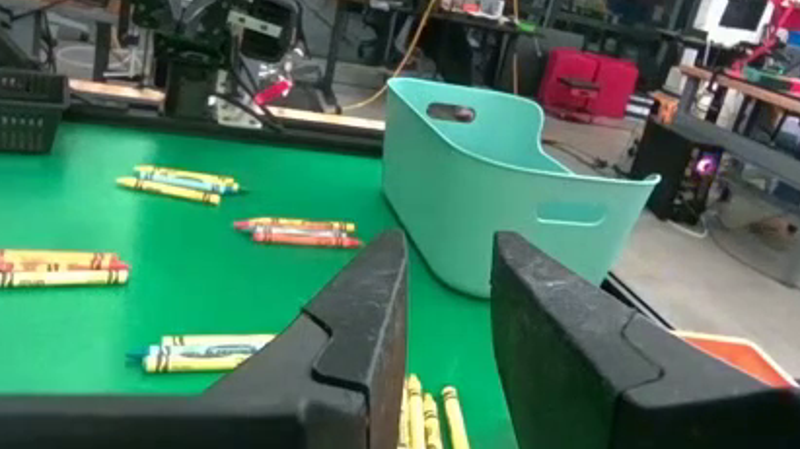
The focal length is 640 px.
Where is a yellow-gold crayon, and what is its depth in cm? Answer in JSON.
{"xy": [429, 405], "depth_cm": 36.3}
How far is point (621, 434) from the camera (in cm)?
6.2
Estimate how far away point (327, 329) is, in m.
0.071
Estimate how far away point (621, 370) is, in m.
0.064
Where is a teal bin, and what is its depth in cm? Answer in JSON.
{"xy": [475, 183], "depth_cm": 46.3}
